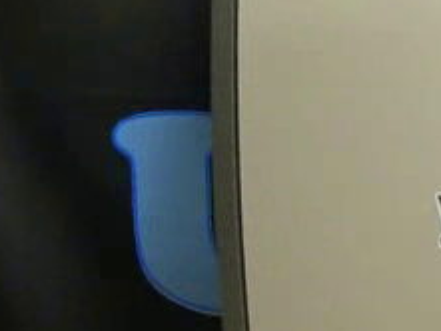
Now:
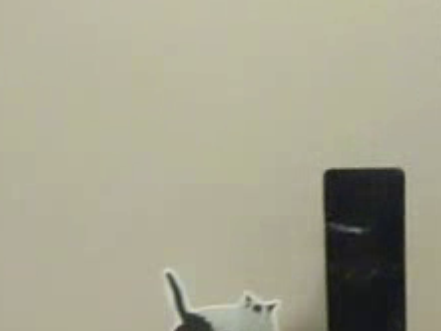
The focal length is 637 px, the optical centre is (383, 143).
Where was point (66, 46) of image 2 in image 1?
[354, 39]
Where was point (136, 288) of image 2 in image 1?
[416, 211]
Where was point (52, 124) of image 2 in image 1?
[347, 96]
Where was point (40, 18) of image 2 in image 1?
[328, 17]
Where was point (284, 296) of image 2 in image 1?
out of view
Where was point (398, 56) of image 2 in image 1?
out of view
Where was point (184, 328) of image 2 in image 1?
out of view
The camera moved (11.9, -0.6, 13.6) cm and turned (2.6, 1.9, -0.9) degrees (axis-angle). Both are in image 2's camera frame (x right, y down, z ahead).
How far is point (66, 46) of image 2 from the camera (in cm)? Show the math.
Match in image 1: (354, 39)
Lens distortion: too large to triangulate
Depth by eye ≈ 27.2 cm
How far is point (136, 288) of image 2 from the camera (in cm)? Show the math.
Match in image 1: (416, 211)
Lens distortion: too large to triangulate
Depth by eye ≈ 26.7 cm
